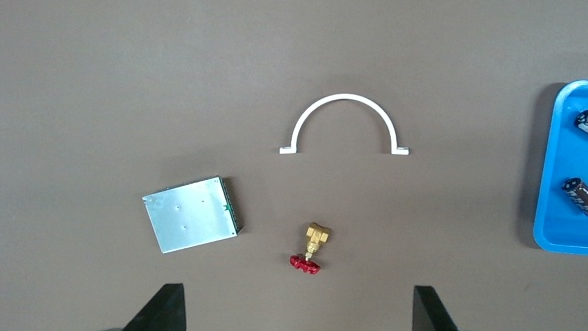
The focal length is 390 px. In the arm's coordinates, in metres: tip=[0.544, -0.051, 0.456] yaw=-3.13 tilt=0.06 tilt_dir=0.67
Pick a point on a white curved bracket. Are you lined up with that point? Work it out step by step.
White curved bracket: at (290, 150)
Spot straight below the gripper: (330, 162)
Offset right in the picture ≈ -0.062 m
Offset up in the picture ≈ 0.024 m
Picture right, in the arm's axes = (cos(yaw), sin(yaw)) = (cos(-3.13), sin(-3.13)) = (-1.000, -0.012)
Picture up, in the arm's axes = (-sin(yaw), cos(yaw)) = (0.012, -1.000)
Move = offset right · picture right + offset up · picture up = -0.062 · (-1.000, -0.012) + 0.024 · (0.012, -1.000) = (0.062, -0.023) m
New position = tip + move = (0.544, -0.051) + (0.062, -0.023) = (0.606, -0.074) m
Distance to move = √(0.062² + (-0.023)²) = 0.066 m
Lined up (within 0.02 m)? 0.066 ≥ 0.02, so no
